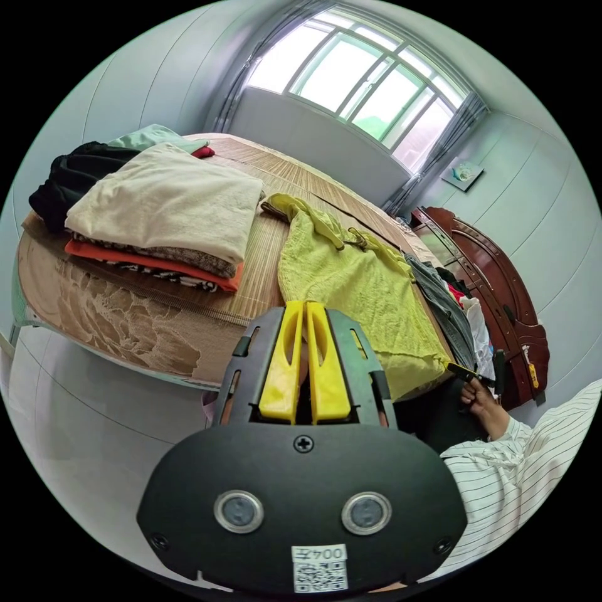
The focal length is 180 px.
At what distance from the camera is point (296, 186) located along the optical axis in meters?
0.782

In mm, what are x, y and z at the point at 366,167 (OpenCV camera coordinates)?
(883, -1922, 1913)

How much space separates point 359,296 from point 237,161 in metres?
0.863

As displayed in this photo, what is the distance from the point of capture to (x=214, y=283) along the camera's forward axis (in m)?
0.249

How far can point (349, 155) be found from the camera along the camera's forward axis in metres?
1.815

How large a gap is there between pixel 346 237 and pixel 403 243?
38.14 inches

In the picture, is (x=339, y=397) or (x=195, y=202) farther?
(x=195, y=202)

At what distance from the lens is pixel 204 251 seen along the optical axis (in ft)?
0.690

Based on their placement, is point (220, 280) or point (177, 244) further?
point (220, 280)

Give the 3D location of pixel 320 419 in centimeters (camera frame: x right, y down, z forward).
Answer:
(0.7, 4.4, 6.1)

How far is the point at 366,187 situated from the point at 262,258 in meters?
2.611

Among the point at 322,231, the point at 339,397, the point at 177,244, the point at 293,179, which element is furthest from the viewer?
the point at 293,179

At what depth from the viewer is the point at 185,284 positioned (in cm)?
24.0

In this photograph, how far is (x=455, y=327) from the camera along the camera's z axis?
643 mm

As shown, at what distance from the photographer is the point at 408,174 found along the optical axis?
1.908m

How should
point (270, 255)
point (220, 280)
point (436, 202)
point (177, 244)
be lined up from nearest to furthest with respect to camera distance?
point (177, 244) < point (220, 280) < point (270, 255) < point (436, 202)

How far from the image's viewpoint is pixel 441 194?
68.23 inches

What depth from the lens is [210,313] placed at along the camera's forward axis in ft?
0.786

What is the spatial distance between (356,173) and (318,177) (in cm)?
125.7

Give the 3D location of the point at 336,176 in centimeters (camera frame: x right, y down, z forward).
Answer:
(46.5, -177.9, 203.0)

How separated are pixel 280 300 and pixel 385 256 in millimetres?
579

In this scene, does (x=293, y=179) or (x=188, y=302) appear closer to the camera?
(x=188, y=302)
